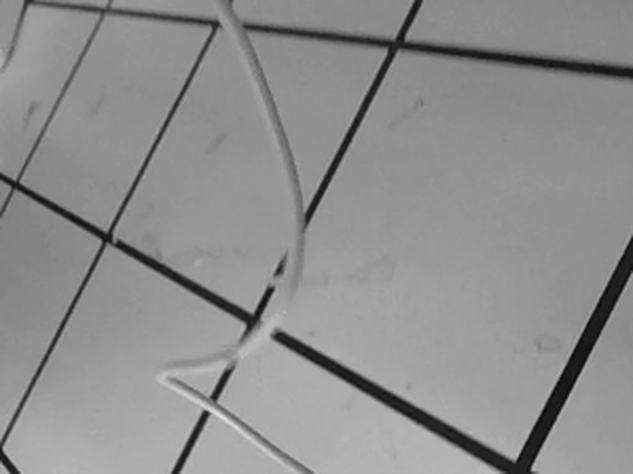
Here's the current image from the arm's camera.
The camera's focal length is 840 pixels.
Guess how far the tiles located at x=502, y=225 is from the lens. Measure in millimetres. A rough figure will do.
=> 227
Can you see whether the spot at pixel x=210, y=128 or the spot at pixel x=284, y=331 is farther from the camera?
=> spot at pixel x=210, y=128
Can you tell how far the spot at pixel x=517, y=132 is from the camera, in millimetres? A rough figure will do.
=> 235
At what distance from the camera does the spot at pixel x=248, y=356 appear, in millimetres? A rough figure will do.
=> 264
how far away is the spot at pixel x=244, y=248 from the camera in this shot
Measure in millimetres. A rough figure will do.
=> 285
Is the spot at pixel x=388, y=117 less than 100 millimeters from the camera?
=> no
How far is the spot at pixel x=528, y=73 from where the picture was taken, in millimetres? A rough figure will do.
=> 241
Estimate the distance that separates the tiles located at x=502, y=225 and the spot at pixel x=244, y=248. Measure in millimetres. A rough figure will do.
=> 93
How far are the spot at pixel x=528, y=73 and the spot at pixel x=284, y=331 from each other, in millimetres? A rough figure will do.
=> 101
